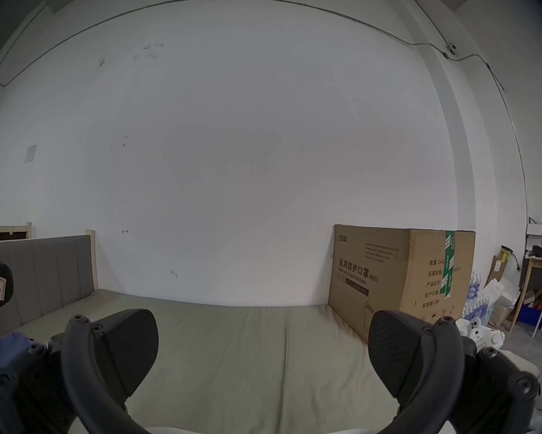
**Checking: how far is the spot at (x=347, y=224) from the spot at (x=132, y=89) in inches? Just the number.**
68

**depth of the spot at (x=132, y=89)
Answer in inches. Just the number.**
38

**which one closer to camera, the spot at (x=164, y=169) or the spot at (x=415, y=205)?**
spot at (x=164, y=169)

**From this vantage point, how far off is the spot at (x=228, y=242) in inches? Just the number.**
41

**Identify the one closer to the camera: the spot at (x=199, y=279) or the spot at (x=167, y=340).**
spot at (x=167, y=340)

